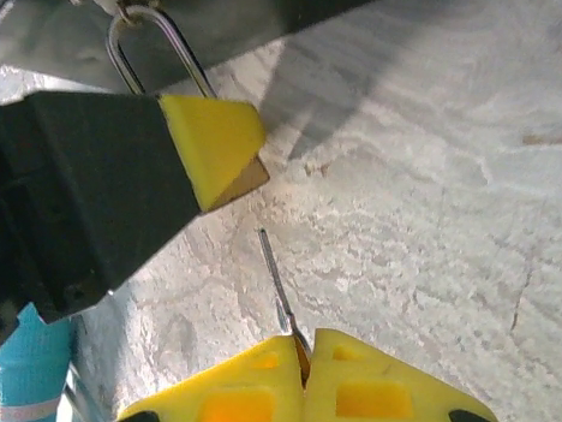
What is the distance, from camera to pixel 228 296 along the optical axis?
0.193 metres

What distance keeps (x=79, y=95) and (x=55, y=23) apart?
0.057 metres

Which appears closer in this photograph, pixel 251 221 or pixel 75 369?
pixel 251 221

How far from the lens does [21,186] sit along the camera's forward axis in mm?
130

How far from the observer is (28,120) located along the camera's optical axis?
127mm

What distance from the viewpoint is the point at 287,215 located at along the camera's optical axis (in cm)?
17.0

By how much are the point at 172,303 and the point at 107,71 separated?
4.39 inches

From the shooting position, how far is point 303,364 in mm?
80

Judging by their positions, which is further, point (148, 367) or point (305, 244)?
point (148, 367)

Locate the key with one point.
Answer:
(276, 284)

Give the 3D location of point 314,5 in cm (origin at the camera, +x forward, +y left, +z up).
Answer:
(15.0, -1.1, 6.8)

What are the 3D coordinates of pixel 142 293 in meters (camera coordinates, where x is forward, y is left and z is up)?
(0.249, 0.072, -0.043)

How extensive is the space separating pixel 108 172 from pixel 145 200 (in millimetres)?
13

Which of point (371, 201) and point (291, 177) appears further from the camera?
point (291, 177)

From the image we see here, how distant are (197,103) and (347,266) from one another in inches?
2.67

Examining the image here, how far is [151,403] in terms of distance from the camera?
0.226ft

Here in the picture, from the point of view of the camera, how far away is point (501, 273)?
0.369 ft

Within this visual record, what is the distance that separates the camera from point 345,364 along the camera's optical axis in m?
0.079
